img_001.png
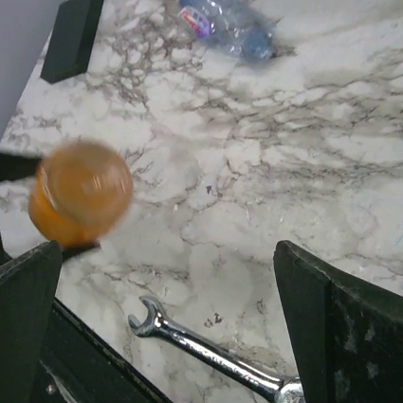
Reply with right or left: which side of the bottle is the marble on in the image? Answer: Right
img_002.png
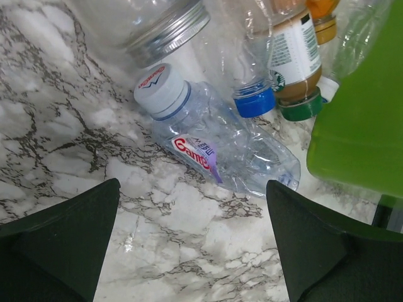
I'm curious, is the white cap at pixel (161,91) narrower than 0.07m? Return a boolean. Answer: True
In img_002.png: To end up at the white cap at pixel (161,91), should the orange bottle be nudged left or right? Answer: Left
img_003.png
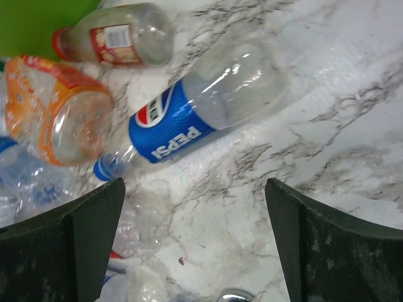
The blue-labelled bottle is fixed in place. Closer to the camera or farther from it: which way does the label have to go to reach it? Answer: Farther
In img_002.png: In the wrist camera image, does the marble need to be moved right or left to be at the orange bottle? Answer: Right
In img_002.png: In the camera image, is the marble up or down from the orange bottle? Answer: Down
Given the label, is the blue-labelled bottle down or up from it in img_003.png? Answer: Down
